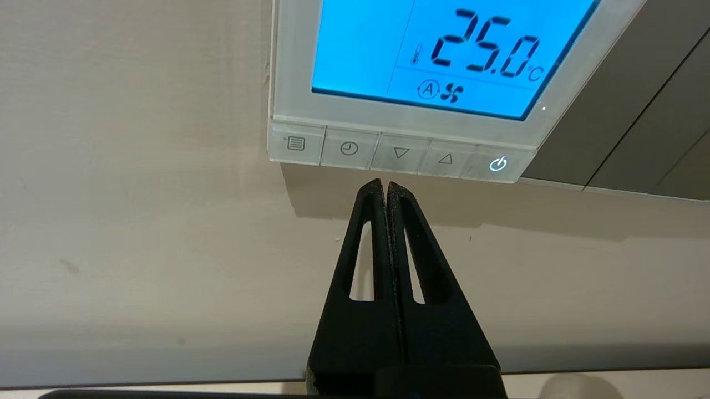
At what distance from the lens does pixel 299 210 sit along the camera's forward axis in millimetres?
155

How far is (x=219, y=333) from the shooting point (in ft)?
0.753

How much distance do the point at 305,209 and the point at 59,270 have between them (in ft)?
0.413

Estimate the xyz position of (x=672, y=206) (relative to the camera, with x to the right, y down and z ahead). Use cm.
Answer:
(15.7, 0.1, 17.6)

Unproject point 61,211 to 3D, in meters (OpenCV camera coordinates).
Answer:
(-0.120, 0.003, 0.145)

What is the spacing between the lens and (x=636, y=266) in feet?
0.700

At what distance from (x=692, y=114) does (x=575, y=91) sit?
4.9 centimetres

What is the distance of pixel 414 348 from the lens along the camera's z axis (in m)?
0.071

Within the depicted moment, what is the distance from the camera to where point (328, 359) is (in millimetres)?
69

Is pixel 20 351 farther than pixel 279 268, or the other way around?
pixel 20 351

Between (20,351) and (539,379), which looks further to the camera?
(539,379)

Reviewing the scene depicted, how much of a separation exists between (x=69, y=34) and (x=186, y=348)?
0.205m

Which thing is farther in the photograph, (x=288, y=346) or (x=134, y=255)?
(x=288, y=346)

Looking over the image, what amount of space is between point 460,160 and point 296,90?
58 millimetres

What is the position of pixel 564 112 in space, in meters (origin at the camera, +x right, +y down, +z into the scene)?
(0.066, -0.029, 0.113)

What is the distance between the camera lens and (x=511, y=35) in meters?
0.092

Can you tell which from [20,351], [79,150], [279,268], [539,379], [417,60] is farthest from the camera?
[539,379]

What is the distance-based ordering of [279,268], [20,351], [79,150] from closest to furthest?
[79,150] → [279,268] → [20,351]

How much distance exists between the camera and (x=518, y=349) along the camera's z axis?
0.288 metres

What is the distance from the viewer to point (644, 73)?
0.350ft

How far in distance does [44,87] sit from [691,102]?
0.669 ft

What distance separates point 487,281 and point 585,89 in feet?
0.428

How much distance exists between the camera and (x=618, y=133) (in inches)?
4.77
